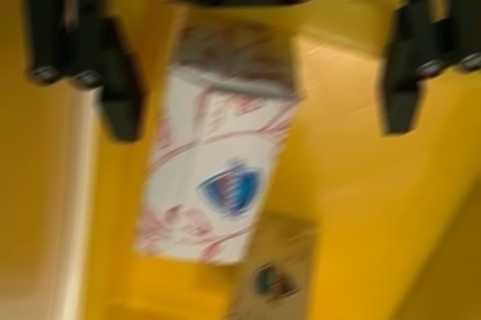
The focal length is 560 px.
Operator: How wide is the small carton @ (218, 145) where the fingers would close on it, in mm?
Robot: 32
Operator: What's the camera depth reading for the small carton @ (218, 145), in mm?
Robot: 144
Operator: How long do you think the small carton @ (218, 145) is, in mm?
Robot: 72
